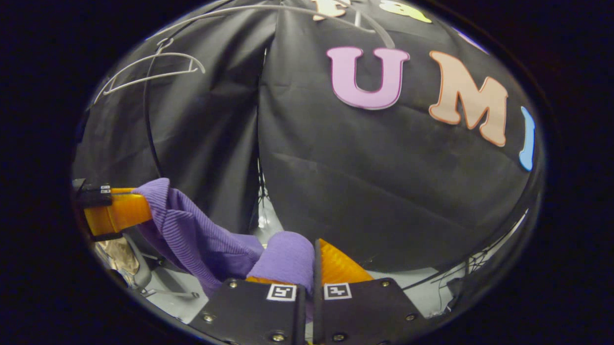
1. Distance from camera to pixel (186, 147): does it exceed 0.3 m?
Yes
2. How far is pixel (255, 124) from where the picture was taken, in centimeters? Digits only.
76.4
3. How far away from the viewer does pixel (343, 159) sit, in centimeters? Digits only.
61.9
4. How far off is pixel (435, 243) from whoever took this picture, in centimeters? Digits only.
48.7
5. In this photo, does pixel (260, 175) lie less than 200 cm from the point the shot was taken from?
Yes
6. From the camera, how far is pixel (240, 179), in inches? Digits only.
31.2
